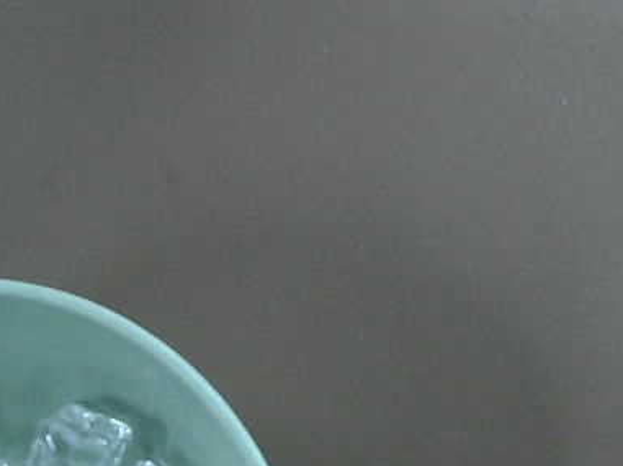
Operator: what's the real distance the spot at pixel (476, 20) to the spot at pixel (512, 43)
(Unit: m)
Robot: about 0.011 metres
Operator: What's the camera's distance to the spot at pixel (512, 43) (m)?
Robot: about 0.207 metres
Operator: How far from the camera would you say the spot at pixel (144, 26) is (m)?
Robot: about 0.211 metres
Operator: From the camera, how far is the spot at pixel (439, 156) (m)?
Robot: about 0.202 metres
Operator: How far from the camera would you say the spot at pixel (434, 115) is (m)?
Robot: about 0.204 metres
